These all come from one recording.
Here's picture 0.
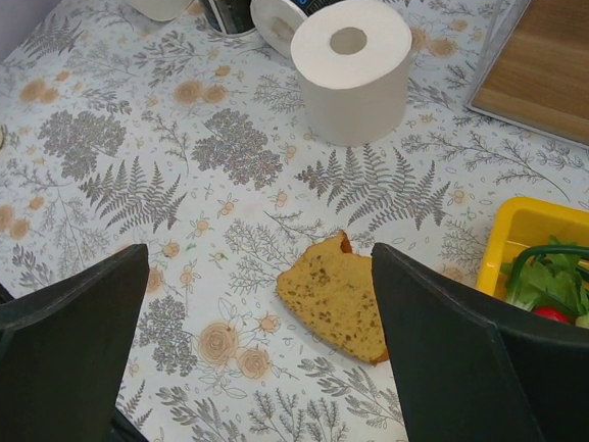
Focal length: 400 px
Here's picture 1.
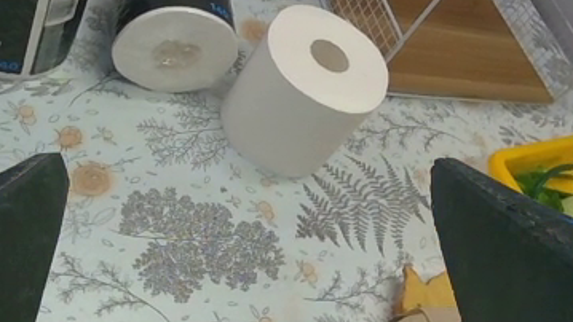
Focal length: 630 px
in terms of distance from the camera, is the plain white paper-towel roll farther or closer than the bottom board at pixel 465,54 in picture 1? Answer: closer
